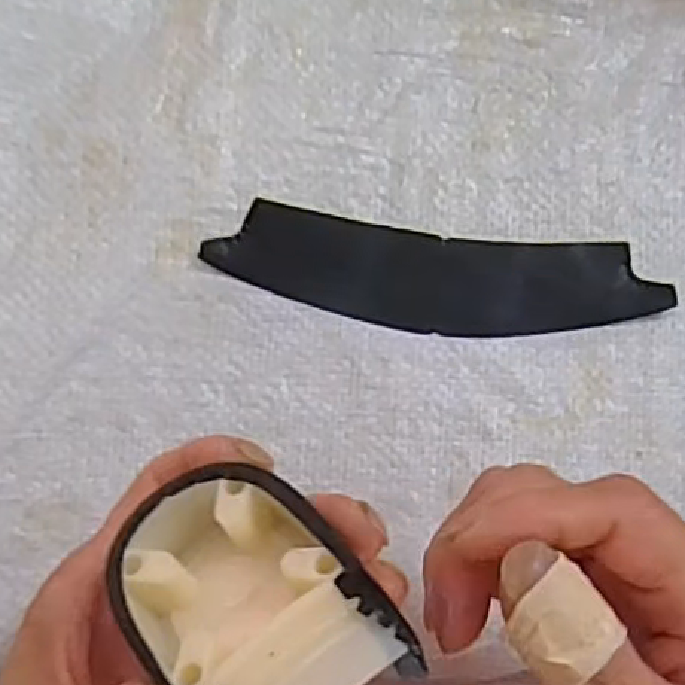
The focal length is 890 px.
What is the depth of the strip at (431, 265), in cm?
30.3
